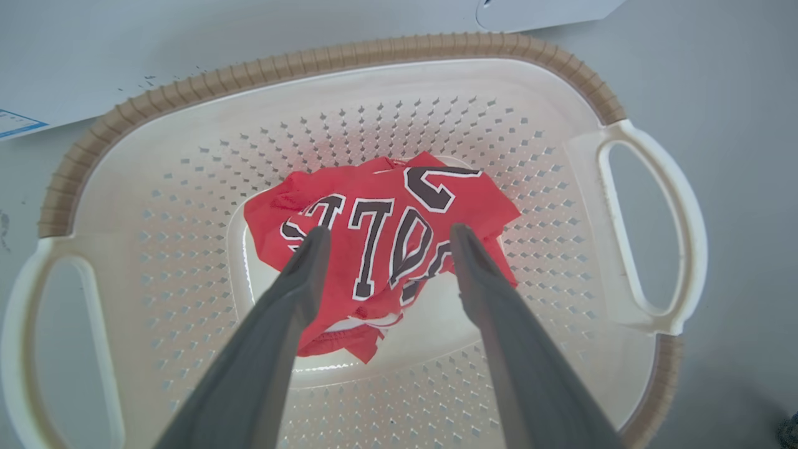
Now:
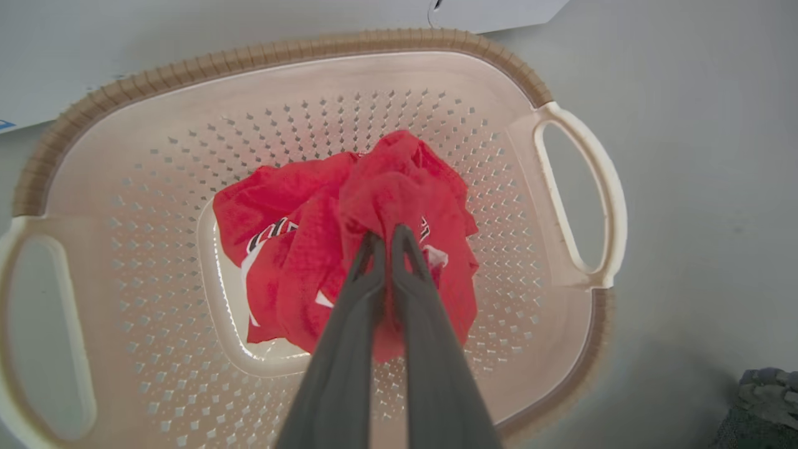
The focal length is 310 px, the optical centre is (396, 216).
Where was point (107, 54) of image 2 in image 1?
[138, 55]
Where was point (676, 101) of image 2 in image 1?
[745, 108]
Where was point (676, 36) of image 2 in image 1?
[748, 34]
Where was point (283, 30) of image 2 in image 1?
[320, 29]
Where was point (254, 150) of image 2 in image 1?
[286, 157]
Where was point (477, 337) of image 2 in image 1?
hidden
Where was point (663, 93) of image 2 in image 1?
[732, 98]
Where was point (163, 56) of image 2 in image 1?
[196, 57]
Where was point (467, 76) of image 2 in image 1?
[525, 85]
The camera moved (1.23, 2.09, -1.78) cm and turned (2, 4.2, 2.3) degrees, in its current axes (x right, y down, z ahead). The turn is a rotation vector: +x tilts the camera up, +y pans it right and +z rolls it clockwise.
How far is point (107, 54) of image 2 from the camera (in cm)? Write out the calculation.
In image 1: (138, 55)
Lens distortion: too large to triangulate
Estimated depth: about 21.5 cm
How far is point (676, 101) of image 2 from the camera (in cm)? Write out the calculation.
In image 1: (745, 108)
Lens distortion: too large to triangulate
Estimated depth: about 39.8 cm
